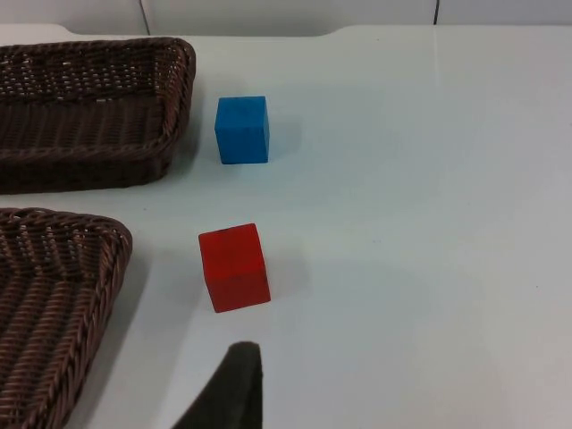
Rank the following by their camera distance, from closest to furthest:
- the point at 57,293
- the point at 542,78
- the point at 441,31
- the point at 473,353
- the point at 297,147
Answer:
the point at 473,353 < the point at 57,293 < the point at 297,147 < the point at 542,78 < the point at 441,31

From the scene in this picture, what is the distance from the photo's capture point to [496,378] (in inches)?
15.90

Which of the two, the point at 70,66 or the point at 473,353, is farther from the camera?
the point at 70,66

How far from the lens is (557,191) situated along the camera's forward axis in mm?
520

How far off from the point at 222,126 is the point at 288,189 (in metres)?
0.089

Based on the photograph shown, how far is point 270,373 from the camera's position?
16.43 inches

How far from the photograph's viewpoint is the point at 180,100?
1.759ft

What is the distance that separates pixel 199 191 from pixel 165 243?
0.071m

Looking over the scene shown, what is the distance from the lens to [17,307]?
1.498 ft

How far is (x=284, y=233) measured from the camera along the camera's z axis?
507 mm

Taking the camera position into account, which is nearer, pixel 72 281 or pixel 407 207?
pixel 72 281

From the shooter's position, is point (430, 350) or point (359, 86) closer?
point (430, 350)

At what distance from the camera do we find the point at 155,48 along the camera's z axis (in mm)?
609

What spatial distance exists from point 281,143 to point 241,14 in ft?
0.870

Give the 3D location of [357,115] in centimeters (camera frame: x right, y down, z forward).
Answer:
(8.1, -12.8, 61.3)

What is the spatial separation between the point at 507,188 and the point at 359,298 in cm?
19.3

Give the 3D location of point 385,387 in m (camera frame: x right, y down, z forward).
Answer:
(0.074, 0.117, 0.404)

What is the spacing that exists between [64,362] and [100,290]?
0.192 ft

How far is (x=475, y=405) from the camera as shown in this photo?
39.2 cm

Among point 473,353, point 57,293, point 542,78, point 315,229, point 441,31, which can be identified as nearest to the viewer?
point 473,353

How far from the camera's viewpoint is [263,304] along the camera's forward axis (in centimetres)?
45.8

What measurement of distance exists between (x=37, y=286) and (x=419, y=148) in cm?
38.9

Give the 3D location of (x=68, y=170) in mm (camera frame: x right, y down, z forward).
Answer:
(-206, -57, 523)
